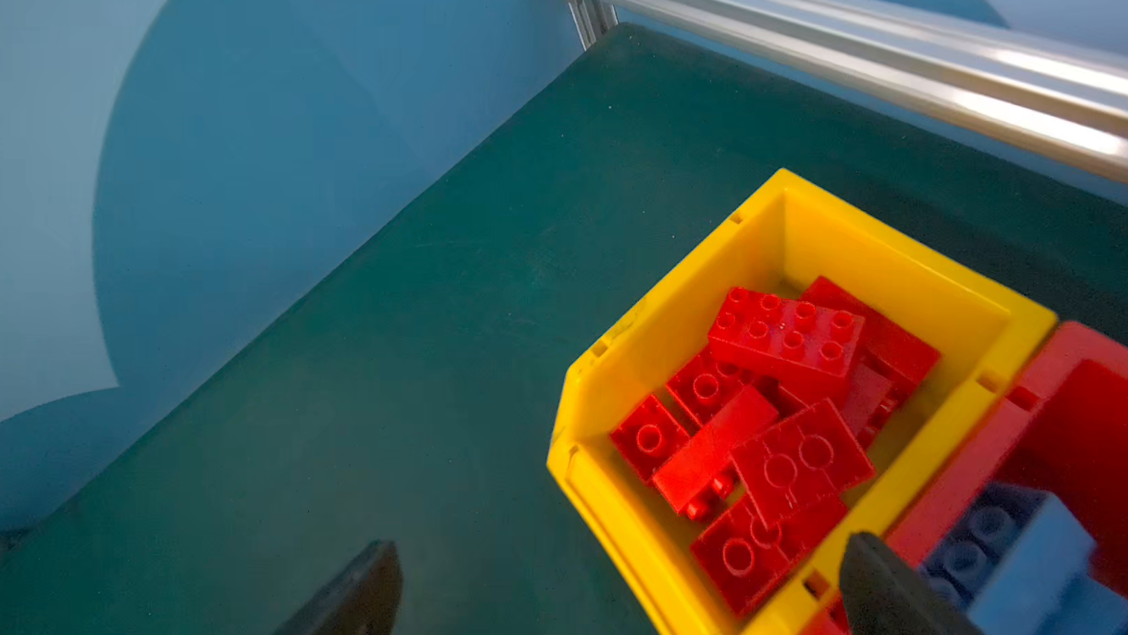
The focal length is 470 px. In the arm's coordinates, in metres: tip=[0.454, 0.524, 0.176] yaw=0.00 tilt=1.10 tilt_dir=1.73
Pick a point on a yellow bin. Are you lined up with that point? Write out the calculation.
Yellow bin: pixel (661, 563)
Where the gripper would land if lowered straight down: (679, 608)
Error right in the image ≈ -0.007 m
Error up in the image ≈ 0.016 m
Image right, in the arm's axes = (cos(yaw), sin(yaw)) = (cos(0.00), sin(0.00)) = (1.000, 0.000)
Image up, in the arm's axes = (-sin(yaw), cos(yaw)) = (0.000, 1.000)
Move = error right * image right + error up * image up = -0.007 * (1.000, 0.000) + 0.016 * (0.000, 1.000) = (-0.007, 0.016) m
New position = tip + move = (0.454, 0.524) + (-0.007, 0.016) = (0.447, 0.540) m
Distance to move = sqrt((-0.007)^2 + 0.016^2) = 0.017 m
Lined up (within 0.02 m)? 0.017 < 0.02, so yes
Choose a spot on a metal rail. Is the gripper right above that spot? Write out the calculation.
Metal rail: pixel (943, 73)
Where the gripper would land if lowered straight down: (679, 608)
Error right in the image ≈ 0.162 m
Error up in the image ≈ 0.212 m
Image right, in the arm's axes = (cos(yaw), sin(yaw)) = (cos(0.00), sin(0.00)) = (1.000, 0.000)
Image up, in the arm's axes = (-sin(yaw), cos(yaw)) = (0.000, 1.000)
Move = error right * image right + error up * image up = 0.162 * (1.000, 0.000) + 0.212 * (0.000, 1.000) = (0.162, 0.212) m
New position = tip + move = (0.454, 0.524) + (0.162, 0.212) = (0.616, 0.736) m
Distance to move = sqrt(0.162^2 + 0.212^2) = 0.267 m
Lined up (within 0.02 m)? 0.267 >= 0.02, so no
